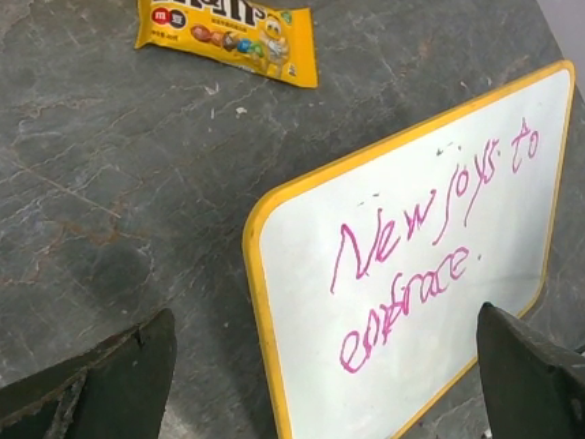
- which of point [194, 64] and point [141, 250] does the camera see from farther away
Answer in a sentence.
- Of point [194, 64] and point [141, 250], the one sitting further away is point [194, 64].
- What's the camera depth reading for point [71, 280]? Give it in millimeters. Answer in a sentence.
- The distance between the lens and point [71, 280] is 305 millimeters.
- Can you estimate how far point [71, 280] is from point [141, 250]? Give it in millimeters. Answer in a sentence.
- The Euclidean distance from point [141, 250] to point [71, 280] measures 43 millimeters.
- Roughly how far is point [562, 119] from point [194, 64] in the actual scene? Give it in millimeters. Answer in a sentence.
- The vector from point [562, 119] to point [194, 64] has a length of 269 millimeters.
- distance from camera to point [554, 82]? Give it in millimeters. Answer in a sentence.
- Point [554, 82] has a depth from the camera of 357 millimeters.
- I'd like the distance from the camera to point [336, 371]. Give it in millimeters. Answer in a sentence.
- Relative to the camera, point [336, 371] sits at a depth of 278 millimeters.
